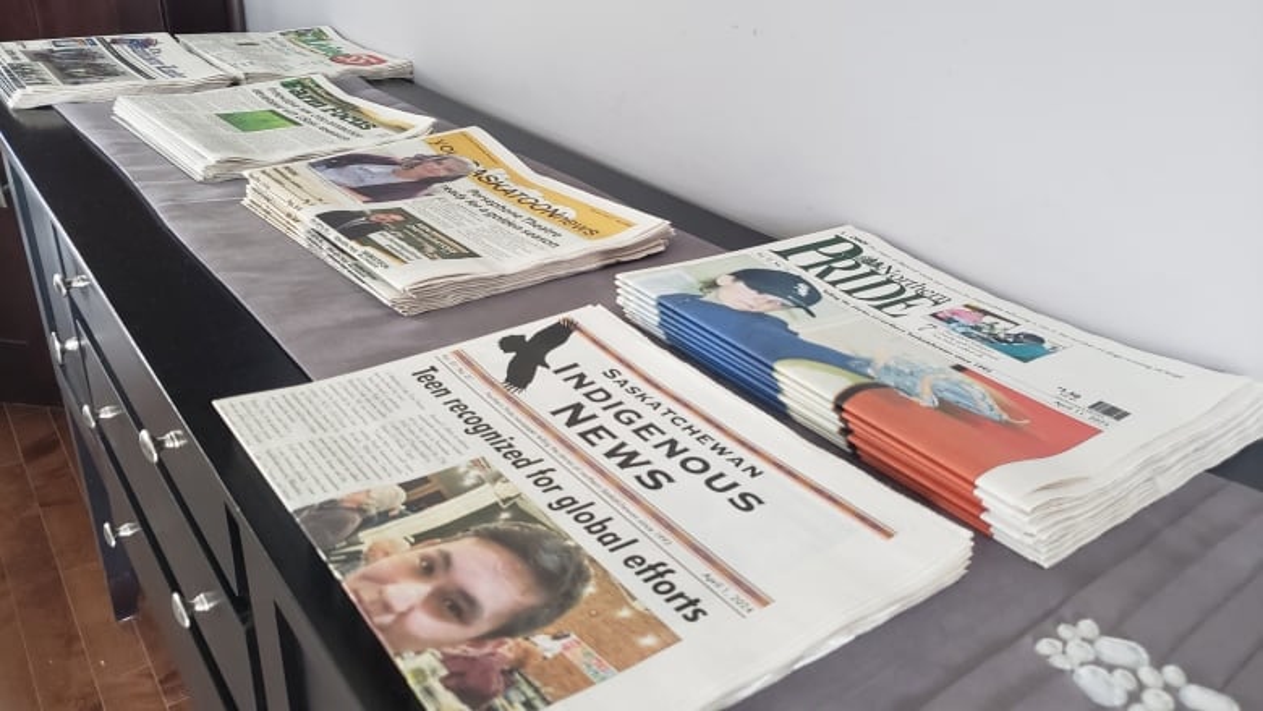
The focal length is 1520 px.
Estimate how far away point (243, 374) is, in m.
0.98
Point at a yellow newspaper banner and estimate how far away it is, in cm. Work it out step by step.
Location: (530, 190)
Edges: (428, 136), (616, 235)
Size in pixels = sqrt((616 - 428)^2 + (235 - 136)^2) = 212 px
Real size: about 17.4 cm
Distance = focal length * real size / size in pixels = 1520 * 17.4 / 212 = 124.8 cm
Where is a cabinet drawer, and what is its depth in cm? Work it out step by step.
Location: (157, 426)
Edges: (63, 245), (242, 595)
Size in pixels = sqrt((242 - 63)^2 + (595 - 245)^2) = 393 px
Real size: about 27.1 cm
Distance = focal length * real size / size in pixels = 1520 * 27.1 / 393 = 104.8 cm
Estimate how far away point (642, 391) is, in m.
0.97
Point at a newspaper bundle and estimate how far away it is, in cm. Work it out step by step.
Location: (446, 219)
Edges: (245, 203), (666, 238)
Size in pixels = sqrt((666 - 245)^2 + (238 - 203)^2) = 422 px
Real size: about 32.8 cm
Distance = focal length * real size / size in pixels = 1520 * 32.8 / 422 = 118.1 cm
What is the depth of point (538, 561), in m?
0.82
